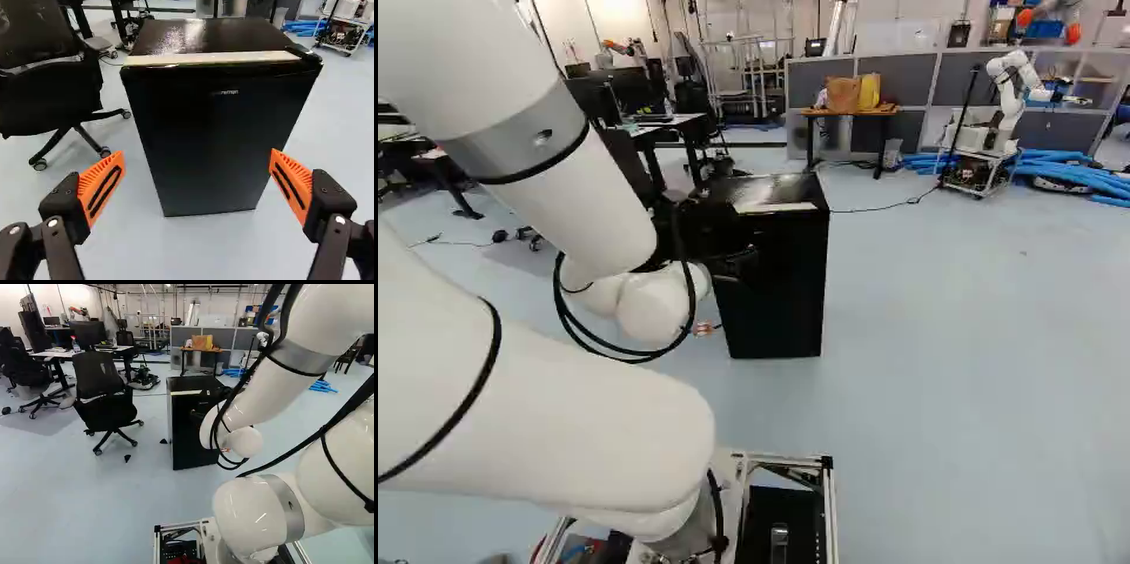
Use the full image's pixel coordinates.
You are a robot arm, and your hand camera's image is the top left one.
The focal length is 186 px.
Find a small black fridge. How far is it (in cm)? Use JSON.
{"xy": [209, 131], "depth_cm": 52.8}
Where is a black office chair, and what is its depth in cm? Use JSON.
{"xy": [30, 60], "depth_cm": 91.1}
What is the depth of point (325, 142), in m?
1.245
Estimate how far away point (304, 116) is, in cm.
143.7
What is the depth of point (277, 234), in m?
0.839
